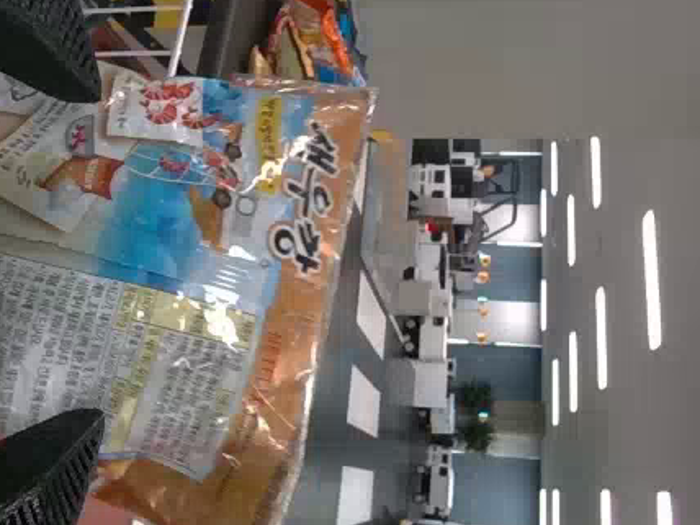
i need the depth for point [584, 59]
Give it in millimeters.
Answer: 1843 millimeters
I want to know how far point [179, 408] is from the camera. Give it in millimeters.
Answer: 199 millimeters
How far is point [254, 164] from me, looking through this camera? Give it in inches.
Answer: 8.4 inches
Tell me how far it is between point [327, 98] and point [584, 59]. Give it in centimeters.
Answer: 182.9 centimeters
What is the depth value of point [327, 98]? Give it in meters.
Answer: 0.233 meters
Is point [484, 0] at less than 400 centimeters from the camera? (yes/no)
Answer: yes
